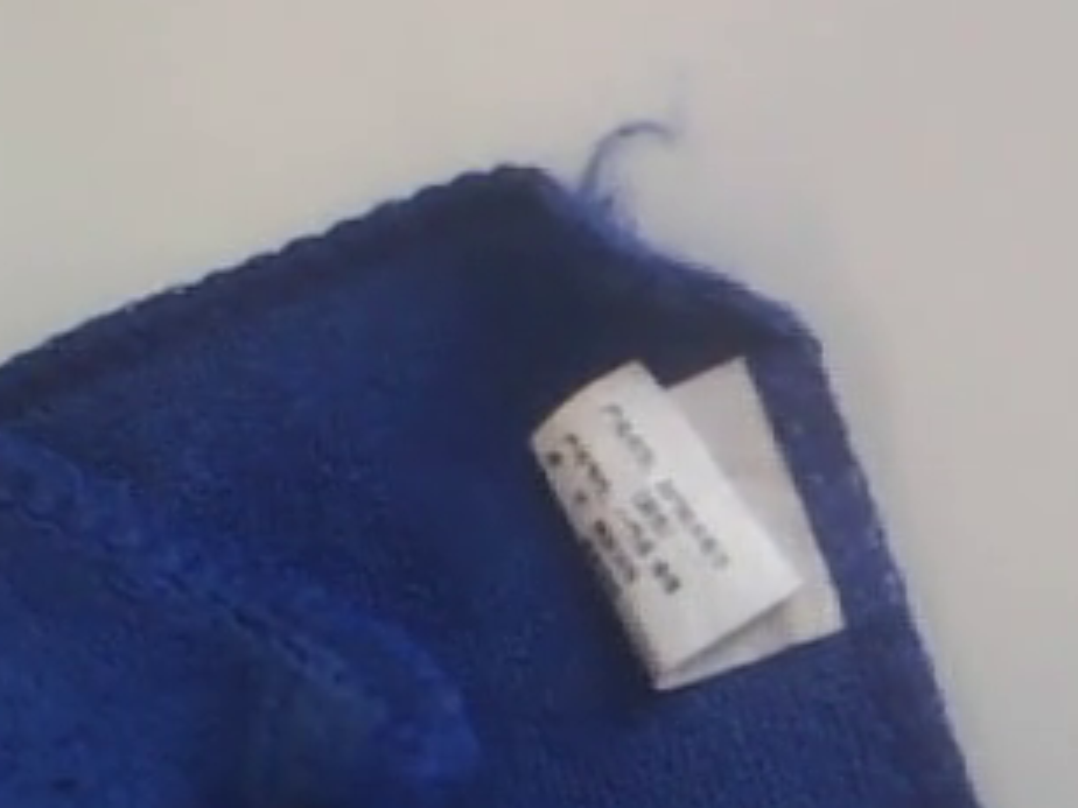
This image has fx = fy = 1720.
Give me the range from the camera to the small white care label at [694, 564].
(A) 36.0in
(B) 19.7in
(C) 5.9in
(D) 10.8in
(C)
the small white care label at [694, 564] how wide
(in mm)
14mm
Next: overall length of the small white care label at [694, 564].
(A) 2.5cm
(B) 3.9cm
(A)
